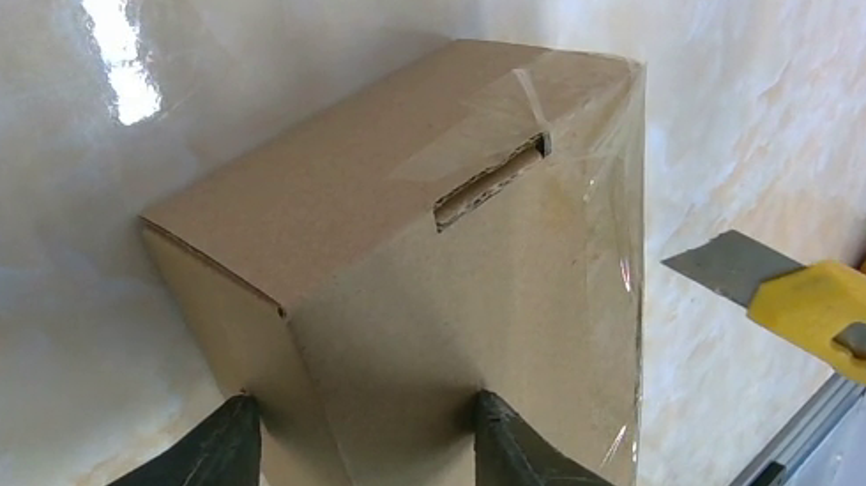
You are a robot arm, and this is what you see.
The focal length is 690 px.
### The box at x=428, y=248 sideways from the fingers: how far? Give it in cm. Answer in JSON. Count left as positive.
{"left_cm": -1}

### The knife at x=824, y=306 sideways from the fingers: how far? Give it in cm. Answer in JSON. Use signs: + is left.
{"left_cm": -10}

